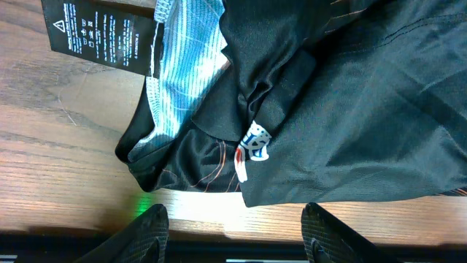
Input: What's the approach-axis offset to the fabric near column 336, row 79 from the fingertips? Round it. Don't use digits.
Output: seven centimetres
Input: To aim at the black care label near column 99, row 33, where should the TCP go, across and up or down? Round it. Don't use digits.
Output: left: seven centimetres, up: six centimetres
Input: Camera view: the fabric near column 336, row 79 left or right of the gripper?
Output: right
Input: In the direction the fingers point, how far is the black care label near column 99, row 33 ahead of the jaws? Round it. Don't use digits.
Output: six centimetres
